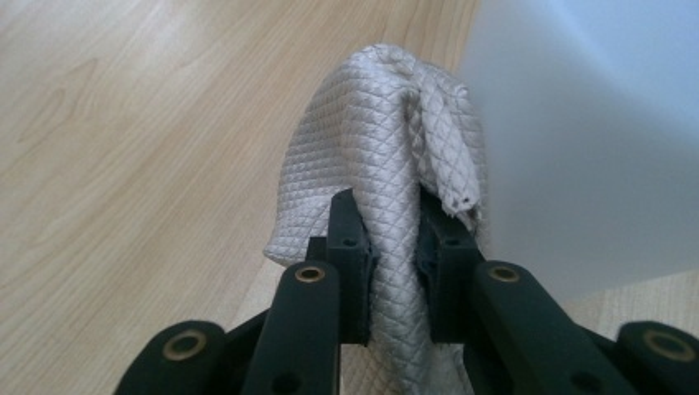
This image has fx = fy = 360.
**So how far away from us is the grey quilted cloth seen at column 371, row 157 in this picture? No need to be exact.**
8 cm

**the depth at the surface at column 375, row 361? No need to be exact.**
8 cm

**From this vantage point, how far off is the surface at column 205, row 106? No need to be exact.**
19 cm

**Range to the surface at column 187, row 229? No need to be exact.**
17 cm

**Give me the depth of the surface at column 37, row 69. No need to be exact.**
21 cm

